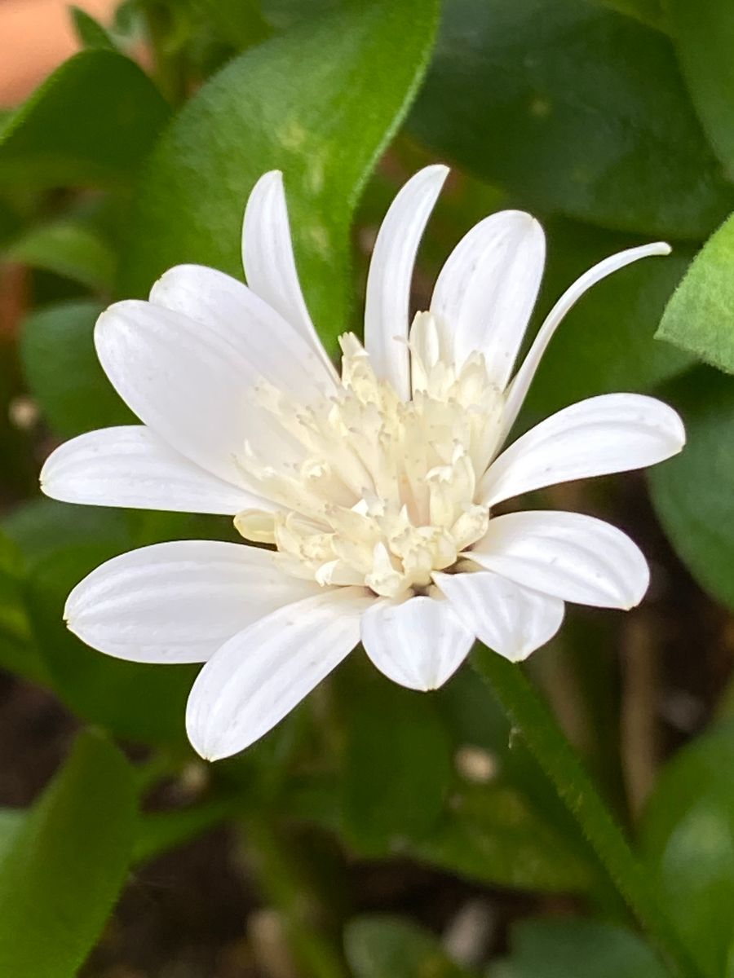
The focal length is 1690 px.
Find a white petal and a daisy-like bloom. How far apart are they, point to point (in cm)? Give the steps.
White petal: pixel (177, 598), depth ≈ 9.7 cm
Daisy-like bloom: pixel (349, 473), depth ≈ 10.7 cm
Difference in the image plane ≈ 1.2 cm
Depth difference = 10.7 − 9.7 = 1.0 cm
Total distance = √(difference in the image plane² + depth difference²) = √(1.2² + 1.0²) = 1.6 cm
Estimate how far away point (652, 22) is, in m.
0.12
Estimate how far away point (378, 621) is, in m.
0.09
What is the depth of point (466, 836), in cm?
14.3
